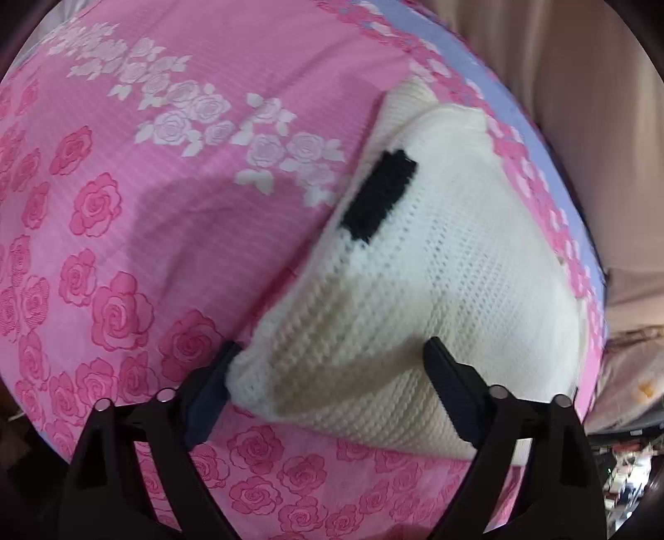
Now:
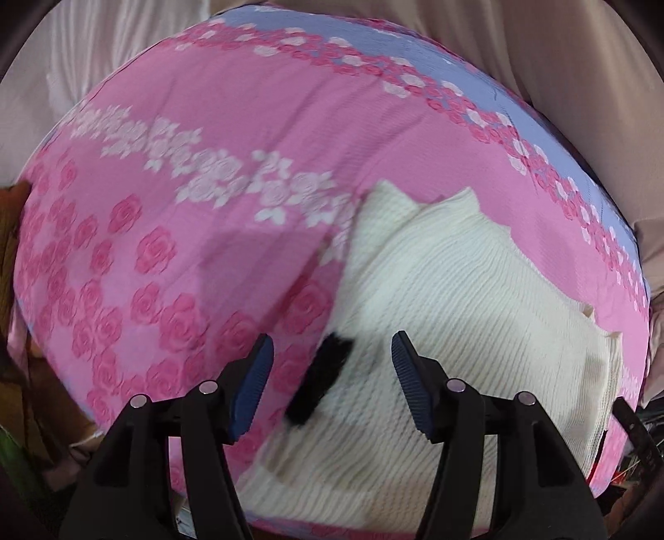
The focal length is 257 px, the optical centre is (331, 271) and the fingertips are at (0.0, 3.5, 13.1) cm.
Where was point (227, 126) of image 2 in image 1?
[222, 59]
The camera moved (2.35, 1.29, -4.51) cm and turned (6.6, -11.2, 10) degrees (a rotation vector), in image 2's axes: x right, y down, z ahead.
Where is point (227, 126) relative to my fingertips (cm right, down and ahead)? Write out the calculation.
In image 1: (222, 59)
Lens distortion: too large to triangulate
Estimated depth ≈ 20.7 cm
Right of the camera ≈ -10.2 cm
Down from the camera ≈ -14.1 cm
Offset = (right, down, depth) - fingertips = (-10.2, -14.1, 20.7) - (0.0, 3.5, 13.1) = (-10.2, -17.6, 7.6) cm
Would the fingertips close on that exact spot? no
